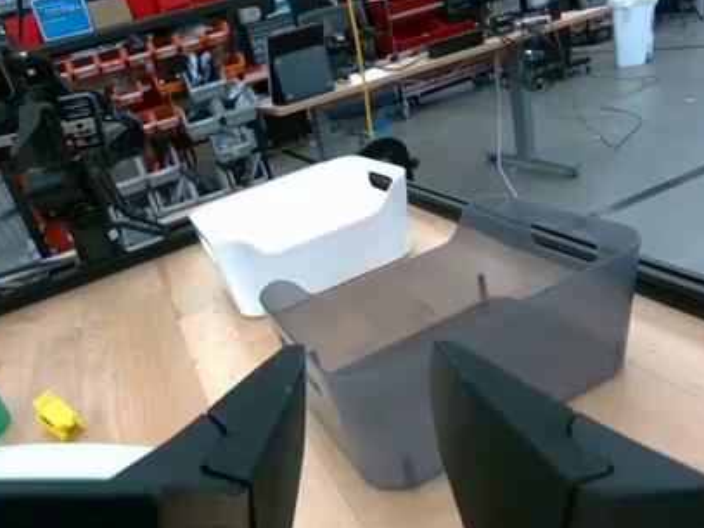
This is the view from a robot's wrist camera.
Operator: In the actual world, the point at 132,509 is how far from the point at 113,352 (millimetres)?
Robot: 517 millimetres.
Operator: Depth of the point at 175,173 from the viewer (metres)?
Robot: 2.235 metres.
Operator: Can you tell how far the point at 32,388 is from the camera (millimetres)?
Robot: 475 millimetres.
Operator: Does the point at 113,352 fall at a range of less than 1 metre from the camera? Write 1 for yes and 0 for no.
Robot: 1
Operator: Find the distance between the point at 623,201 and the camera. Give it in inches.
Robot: 102.9 inches.
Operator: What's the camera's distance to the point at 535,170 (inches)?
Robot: 127.8 inches.
